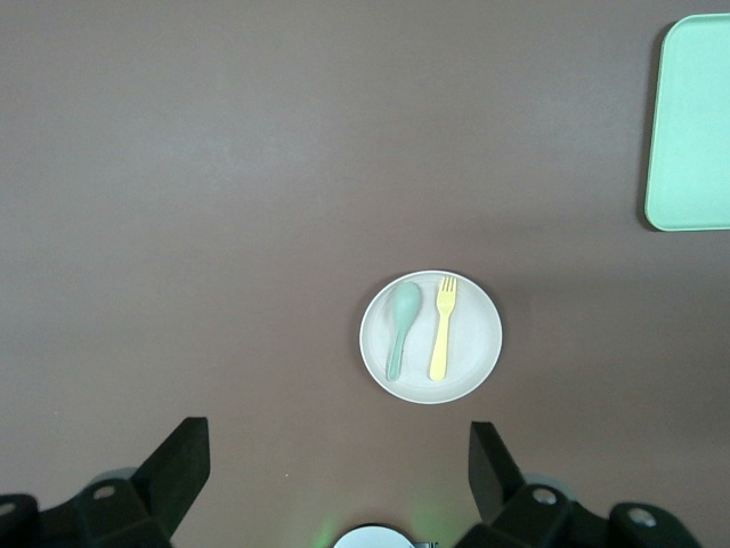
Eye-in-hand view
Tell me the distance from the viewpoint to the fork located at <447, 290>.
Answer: Roughly 62.4 cm from the viewpoint.
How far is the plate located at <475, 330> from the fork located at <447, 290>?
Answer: It's about 7.4 cm.
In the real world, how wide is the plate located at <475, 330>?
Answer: roughly 20.3 cm
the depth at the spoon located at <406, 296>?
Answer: Around 61.8 cm.
